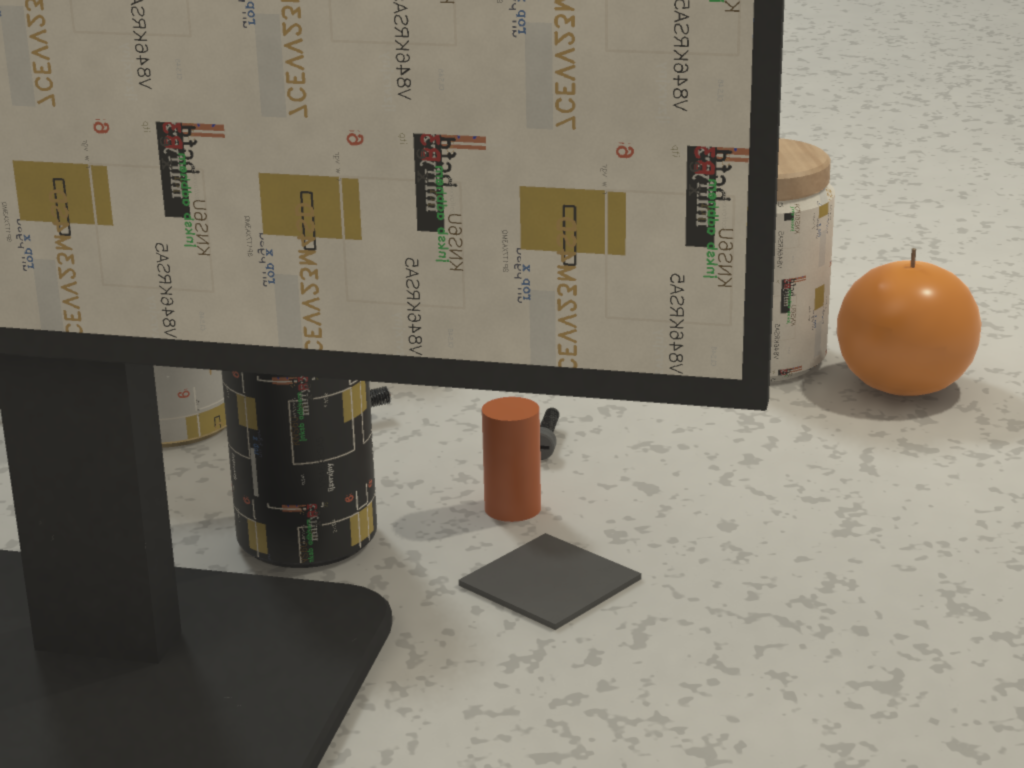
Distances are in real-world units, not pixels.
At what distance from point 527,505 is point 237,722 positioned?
21.5 centimetres

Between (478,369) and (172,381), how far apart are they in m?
0.33

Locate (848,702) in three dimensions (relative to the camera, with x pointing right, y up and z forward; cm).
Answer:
(13.4, -12.7, 75.4)

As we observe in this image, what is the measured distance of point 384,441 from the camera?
38.75 inches

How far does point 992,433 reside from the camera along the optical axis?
0.98 m

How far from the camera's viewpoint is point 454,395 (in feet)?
3.40

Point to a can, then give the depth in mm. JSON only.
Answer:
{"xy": [300, 467], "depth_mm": 838}

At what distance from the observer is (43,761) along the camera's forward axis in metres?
0.71

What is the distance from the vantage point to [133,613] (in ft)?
2.51

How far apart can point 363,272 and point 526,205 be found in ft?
0.22

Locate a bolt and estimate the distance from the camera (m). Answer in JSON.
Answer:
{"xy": [548, 433], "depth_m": 0.957}

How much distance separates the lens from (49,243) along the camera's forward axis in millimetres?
693

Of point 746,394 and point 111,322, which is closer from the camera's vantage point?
point 746,394

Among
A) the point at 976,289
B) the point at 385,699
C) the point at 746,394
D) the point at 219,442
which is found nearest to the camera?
the point at 746,394

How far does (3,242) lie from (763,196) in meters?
0.28

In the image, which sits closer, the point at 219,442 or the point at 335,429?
the point at 335,429

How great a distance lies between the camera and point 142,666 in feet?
2.53

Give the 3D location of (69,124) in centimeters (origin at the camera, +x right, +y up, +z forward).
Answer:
(-15.7, 9.2, 67.2)

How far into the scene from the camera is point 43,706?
2.445 feet
